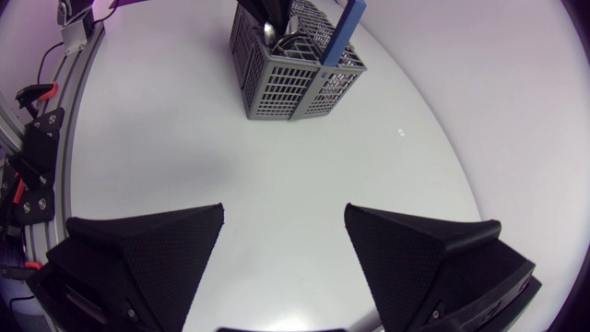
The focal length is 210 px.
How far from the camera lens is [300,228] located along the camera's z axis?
0.825 ft

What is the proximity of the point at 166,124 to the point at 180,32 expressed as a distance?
0.805 feet

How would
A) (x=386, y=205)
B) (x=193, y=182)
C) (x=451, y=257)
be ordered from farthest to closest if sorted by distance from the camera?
(x=386, y=205) → (x=193, y=182) → (x=451, y=257)

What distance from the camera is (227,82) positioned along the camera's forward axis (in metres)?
0.322

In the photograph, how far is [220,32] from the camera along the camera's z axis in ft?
1.259

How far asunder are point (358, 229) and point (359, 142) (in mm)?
283

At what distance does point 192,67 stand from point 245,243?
29.2cm

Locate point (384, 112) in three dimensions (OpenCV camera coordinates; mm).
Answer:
(225, -99, 437)

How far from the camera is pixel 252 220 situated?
237 millimetres

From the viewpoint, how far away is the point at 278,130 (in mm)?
310

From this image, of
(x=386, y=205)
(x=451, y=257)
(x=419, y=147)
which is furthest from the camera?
(x=419, y=147)

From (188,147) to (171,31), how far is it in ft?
0.965

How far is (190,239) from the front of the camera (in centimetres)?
7.7

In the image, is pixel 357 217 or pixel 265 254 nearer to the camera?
pixel 357 217

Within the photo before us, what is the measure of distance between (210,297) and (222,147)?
0.616 ft

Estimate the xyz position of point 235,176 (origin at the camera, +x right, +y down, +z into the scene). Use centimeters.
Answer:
(-6.3, 2.6, 25.5)

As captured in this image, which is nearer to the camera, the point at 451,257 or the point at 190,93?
the point at 451,257

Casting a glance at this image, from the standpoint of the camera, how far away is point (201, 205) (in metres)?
0.225

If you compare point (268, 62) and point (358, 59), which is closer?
point (268, 62)

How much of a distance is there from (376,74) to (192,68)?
466mm

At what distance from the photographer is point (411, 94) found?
546 millimetres

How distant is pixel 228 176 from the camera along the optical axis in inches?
9.93

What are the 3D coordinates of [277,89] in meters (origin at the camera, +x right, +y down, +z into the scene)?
(-0.012, -0.084, 0.259)
